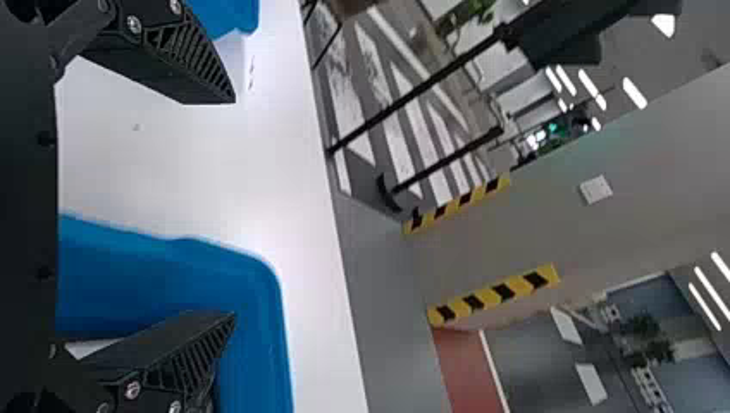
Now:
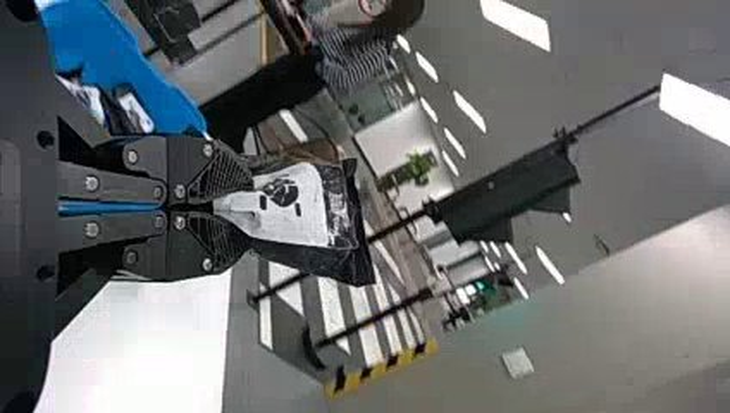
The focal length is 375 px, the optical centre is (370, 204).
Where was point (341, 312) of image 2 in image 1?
[410, 160]
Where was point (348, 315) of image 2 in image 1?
[417, 163]
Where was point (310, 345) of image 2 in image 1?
[385, 190]
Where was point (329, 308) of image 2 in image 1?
[398, 158]
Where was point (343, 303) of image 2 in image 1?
[411, 152]
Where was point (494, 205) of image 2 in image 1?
[581, 17]
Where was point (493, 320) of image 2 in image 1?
[573, 148]
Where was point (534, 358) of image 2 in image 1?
[613, 184]
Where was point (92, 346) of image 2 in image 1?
[220, 139]
